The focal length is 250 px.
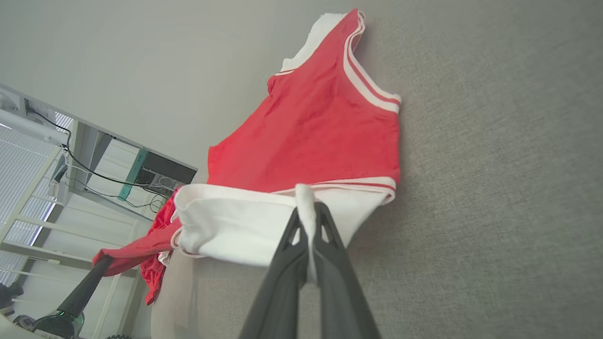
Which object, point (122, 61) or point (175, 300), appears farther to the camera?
point (122, 61)

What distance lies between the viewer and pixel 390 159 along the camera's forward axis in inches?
7.25

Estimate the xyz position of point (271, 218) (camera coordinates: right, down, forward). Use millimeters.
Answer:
(-18, 29, 150)

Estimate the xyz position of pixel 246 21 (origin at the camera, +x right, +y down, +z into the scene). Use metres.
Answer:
(-0.149, -0.397, 0.681)

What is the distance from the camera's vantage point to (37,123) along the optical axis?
1088 mm

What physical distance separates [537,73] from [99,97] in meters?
1.141

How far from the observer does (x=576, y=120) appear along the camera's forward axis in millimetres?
111

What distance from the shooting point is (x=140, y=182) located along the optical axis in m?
1.500

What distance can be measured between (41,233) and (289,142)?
269.2 centimetres

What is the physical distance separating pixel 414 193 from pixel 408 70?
4.31 inches

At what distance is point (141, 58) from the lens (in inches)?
30.52

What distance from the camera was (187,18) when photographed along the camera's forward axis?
2.241ft

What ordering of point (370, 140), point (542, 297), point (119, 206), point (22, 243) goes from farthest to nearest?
1. point (22, 243)
2. point (119, 206)
3. point (370, 140)
4. point (542, 297)

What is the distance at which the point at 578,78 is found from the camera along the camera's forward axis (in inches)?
4.53

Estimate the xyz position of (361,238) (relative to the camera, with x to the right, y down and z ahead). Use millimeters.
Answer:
(43, 50, 181)

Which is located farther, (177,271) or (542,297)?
(177,271)

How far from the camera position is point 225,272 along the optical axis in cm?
31.6

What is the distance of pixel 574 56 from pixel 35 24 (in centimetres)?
112.4

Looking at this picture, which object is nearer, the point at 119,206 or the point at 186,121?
the point at 186,121

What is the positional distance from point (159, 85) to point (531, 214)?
982mm

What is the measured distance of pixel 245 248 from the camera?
0.150 m

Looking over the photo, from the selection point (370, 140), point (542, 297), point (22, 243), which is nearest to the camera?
point (542, 297)

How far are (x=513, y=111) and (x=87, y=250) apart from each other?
2.829 m
